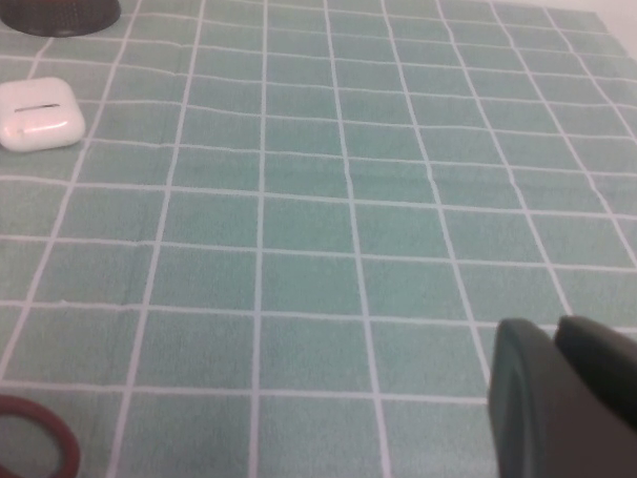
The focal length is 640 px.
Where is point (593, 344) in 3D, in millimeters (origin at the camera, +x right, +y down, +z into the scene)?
(44, 17, 104)

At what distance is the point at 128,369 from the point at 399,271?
0.497 ft

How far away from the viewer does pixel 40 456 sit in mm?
245

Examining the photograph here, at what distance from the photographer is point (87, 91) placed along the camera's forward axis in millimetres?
460

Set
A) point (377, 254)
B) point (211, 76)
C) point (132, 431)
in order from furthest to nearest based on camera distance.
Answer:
1. point (211, 76)
2. point (377, 254)
3. point (132, 431)

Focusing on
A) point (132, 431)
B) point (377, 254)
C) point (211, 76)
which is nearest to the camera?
point (132, 431)

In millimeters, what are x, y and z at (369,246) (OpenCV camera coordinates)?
(29, 4, 364)

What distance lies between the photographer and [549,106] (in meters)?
0.520

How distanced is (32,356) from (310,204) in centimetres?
17.7

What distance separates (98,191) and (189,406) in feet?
0.532

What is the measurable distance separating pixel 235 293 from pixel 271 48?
0.292 m

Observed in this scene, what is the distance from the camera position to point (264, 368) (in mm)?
290

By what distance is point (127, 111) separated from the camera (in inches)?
17.60

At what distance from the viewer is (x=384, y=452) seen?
0.868ft

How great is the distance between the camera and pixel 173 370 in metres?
0.284

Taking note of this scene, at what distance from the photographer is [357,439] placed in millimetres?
267

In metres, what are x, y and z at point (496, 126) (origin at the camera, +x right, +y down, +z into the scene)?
(0.134, -0.084, 0.485)

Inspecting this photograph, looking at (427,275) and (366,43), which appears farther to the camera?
(366,43)

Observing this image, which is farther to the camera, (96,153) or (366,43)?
(366,43)

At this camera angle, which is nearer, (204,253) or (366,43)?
(204,253)

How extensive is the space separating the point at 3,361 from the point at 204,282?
98mm

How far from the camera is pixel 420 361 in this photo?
0.998 ft

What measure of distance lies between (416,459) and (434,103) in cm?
31.4
